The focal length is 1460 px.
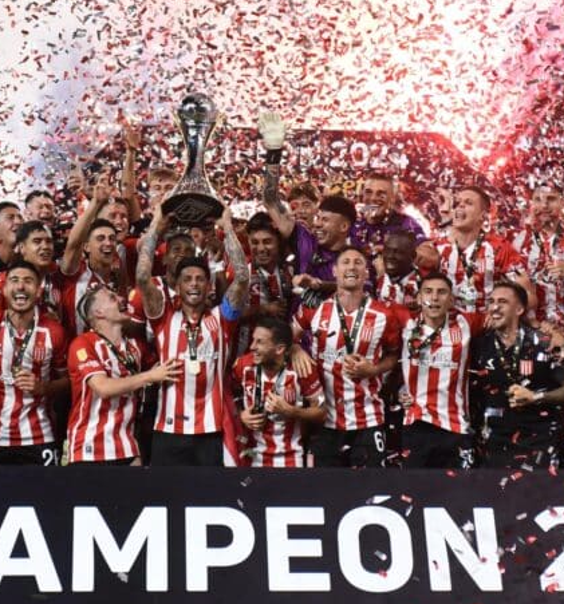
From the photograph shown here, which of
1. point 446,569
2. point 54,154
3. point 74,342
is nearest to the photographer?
point 446,569

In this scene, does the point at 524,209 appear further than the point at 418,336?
Yes

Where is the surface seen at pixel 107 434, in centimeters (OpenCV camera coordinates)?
(-95, 73, 800)

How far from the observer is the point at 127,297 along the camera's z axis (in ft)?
28.6

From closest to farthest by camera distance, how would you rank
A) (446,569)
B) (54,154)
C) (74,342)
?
(446,569), (74,342), (54,154)

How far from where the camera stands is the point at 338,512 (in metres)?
6.94

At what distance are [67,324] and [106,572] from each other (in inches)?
93.7

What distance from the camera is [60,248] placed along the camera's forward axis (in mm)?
9150

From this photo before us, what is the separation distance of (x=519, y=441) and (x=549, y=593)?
5.39 feet

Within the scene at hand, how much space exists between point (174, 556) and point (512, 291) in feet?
9.51

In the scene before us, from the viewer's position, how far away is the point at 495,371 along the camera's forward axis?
850 cm

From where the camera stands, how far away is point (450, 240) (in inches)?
362

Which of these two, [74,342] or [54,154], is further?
[54,154]

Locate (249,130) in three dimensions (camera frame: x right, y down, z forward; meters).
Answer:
(-0.27, -1.44, 12.34)

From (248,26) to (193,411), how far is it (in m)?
5.38

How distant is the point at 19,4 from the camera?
12357 millimetres

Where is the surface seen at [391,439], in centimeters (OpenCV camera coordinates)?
(66, 83, 879)

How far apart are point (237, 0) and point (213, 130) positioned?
13.6 ft

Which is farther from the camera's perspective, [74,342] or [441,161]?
[441,161]

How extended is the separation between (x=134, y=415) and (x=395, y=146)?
16.8 ft

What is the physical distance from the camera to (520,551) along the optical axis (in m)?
6.95

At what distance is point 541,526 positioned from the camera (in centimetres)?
703

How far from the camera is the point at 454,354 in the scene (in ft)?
28.0
